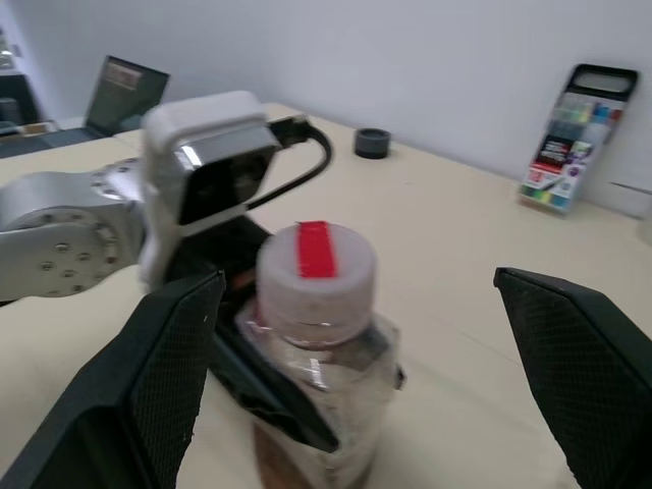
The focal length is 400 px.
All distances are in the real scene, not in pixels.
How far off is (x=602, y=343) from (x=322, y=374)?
8.0 cm

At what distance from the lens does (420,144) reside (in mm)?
734

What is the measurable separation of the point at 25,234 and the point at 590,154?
1.944ft

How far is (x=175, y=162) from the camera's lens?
0.139m

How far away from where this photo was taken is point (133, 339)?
6.7cm

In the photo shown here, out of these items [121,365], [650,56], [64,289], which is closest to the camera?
[121,365]

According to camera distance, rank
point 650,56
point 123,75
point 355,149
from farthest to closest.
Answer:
point 123,75 → point 355,149 → point 650,56

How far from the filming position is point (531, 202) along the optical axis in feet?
1.887

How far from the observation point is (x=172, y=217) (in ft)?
0.561

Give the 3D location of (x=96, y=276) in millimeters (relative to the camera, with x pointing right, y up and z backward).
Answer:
(-120, -17, -215)

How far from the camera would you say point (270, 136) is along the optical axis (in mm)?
154

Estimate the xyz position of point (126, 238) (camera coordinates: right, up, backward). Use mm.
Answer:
(-102, 3, -212)

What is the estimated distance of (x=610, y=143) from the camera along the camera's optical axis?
539 millimetres

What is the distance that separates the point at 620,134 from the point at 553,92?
0.106 metres

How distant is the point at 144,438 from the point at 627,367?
74mm

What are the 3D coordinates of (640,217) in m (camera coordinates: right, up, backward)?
(0.439, 0.038, -0.543)

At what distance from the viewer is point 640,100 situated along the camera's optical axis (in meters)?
0.507

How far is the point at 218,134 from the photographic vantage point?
0.145 m

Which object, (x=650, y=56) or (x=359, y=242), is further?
(x=650, y=56)

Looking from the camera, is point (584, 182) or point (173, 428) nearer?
point (173, 428)

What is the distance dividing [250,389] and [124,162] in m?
0.155

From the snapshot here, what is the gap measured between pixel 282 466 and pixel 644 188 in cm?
59.7

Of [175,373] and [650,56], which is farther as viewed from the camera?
[650,56]
